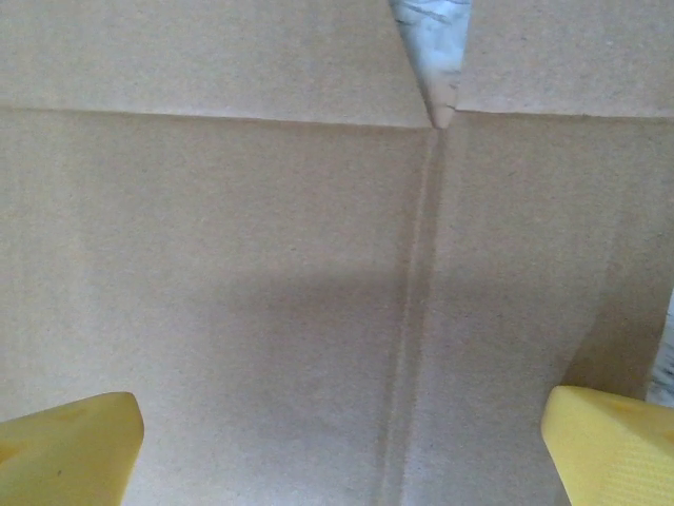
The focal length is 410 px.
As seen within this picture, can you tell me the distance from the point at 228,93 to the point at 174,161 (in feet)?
0.077

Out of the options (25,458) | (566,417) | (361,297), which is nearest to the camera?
(25,458)

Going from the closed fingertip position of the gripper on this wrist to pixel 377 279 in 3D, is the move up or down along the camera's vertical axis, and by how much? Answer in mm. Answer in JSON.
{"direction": "up", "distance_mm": 29}

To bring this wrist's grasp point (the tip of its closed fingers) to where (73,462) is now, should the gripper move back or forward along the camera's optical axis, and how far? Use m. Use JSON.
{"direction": "back", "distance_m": 0.022}

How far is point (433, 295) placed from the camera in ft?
0.337

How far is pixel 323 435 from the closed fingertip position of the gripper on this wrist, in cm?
3.1

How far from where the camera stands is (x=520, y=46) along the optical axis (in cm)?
8.8

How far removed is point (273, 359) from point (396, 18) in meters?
0.093

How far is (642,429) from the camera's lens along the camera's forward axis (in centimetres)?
7.0

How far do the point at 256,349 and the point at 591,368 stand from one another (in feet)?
0.281

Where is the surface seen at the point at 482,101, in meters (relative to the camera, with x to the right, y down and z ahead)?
(0.032, -0.034, 0.093)

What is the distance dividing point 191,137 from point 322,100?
0.037 meters

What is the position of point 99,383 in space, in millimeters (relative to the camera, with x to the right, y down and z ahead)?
(-74, 40, 125)

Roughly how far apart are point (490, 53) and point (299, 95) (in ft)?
0.147

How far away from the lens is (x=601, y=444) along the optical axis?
76 mm

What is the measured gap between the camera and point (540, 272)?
9.6cm

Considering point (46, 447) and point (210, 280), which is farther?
point (210, 280)

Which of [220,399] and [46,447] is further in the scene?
[220,399]

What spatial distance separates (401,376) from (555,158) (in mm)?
65

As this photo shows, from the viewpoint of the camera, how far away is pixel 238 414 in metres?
0.123

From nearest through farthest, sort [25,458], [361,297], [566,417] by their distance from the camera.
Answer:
[25,458] → [566,417] → [361,297]

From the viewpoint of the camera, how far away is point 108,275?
0.118 meters

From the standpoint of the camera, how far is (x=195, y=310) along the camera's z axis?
0.119 m

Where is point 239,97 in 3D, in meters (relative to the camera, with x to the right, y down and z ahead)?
(-0.026, -0.040, 0.104)

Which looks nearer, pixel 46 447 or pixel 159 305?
pixel 46 447

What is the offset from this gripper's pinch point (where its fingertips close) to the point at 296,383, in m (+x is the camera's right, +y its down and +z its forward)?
(-0.014, 0.001, 0.024)

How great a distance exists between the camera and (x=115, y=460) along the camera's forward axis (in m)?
0.084
